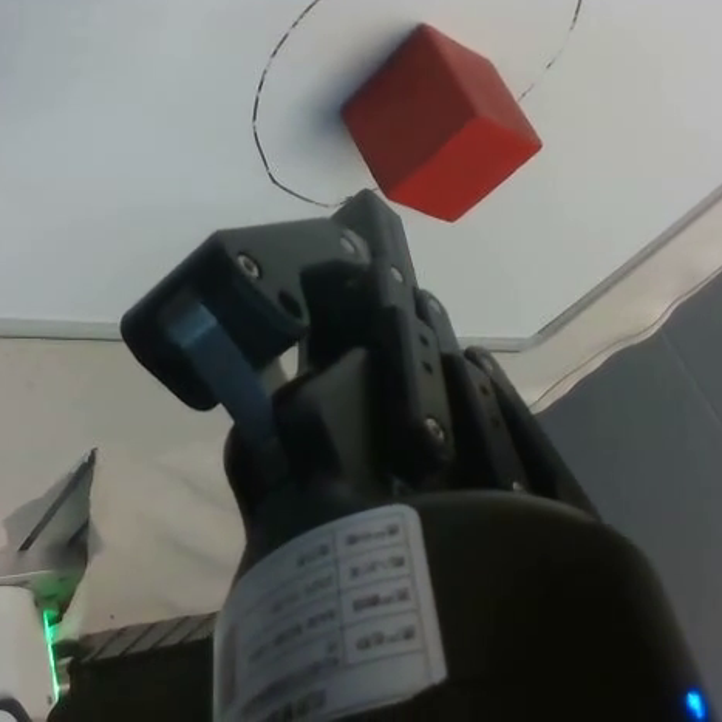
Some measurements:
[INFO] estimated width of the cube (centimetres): 6.7
